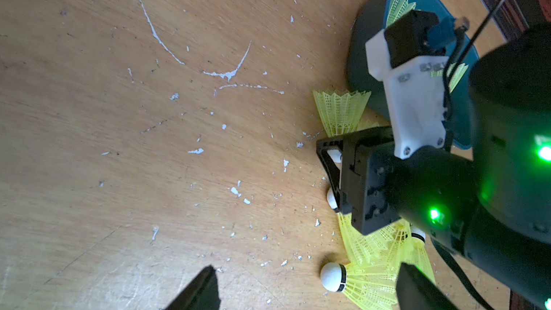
**Question:** Sideways and up-down adjustment to point the claw at the shuttlecock located at [365, 283]? I need it in mm. Reply in plain English.
**Answer:** Pointing the fingers straight at the shuttlecock located at [365, 283] calls for a shift of 76 millimeters to the right and 190 millimeters down.

**Question:** Would the gripper still be short of the shuttlecock located at [365, 283] after advancing 51 millimeters in the direction it points?
**Answer:** Yes.

